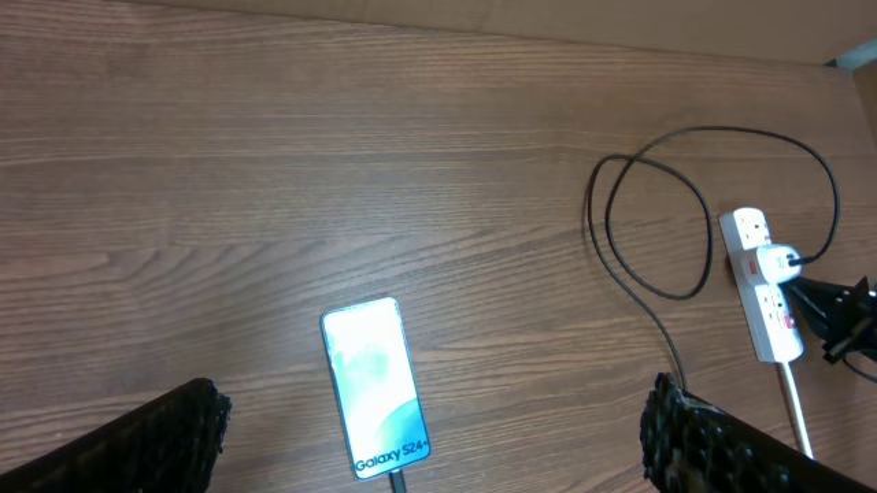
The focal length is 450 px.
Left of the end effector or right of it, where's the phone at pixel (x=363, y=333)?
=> left
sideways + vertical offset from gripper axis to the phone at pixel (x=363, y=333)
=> left by 74 mm / down by 194 mm
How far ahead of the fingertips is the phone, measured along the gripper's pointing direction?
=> around 282 mm
